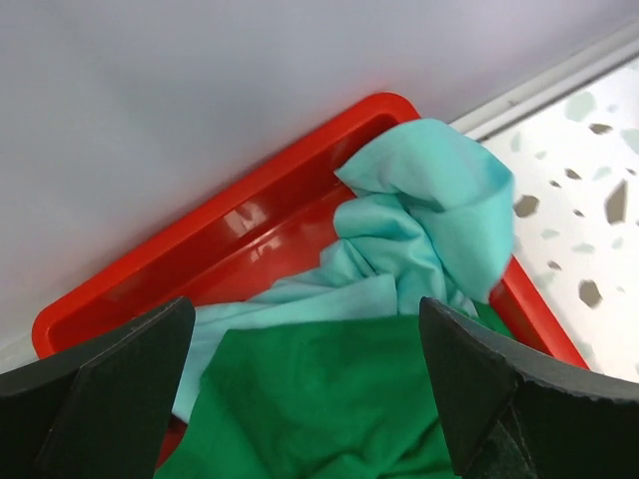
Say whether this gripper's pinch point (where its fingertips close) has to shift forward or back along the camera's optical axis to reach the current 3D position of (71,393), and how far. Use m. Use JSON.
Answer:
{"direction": "back", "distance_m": 0.073}

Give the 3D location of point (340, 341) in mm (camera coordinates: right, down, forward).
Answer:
(10, 65, 256)

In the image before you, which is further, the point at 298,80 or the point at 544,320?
the point at 544,320

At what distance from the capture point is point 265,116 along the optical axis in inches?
7.84

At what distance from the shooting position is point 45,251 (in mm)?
220

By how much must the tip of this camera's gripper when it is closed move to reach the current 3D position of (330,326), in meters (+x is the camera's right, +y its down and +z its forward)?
(0.012, 0.033, 0.118)

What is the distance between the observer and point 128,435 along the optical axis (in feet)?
0.323

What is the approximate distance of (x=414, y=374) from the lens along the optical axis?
8.51 inches

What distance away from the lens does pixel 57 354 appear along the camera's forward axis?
9.1cm

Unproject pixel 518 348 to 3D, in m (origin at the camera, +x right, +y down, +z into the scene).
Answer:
(0.047, 0.026, 0.094)

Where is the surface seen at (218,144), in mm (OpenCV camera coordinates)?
(-57, -52, 204)

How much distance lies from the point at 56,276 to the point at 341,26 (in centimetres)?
24.0

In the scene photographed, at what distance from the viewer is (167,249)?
0.251 metres

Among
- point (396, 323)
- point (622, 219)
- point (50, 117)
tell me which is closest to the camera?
point (50, 117)

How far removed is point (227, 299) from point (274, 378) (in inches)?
3.35

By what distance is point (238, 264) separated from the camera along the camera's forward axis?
0.318 meters

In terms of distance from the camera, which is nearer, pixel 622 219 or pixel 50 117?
pixel 50 117

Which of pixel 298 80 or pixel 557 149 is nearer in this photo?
pixel 298 80

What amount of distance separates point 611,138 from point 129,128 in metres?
0.316

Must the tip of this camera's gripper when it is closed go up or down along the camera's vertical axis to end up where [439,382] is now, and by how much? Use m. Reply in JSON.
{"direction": "down", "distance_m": 0.020}

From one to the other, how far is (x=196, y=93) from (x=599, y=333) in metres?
0.300

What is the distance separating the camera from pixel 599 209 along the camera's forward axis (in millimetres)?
279

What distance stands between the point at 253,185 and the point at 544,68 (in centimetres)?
24.1

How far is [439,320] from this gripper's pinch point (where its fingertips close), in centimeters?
5.1

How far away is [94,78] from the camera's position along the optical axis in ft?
0.431

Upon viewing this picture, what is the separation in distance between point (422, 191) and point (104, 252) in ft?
0.692

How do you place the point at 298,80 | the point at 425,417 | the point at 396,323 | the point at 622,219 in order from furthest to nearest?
the point at 622,219 → the point at 396,323 → the point at 425,417 → the point at 298,80
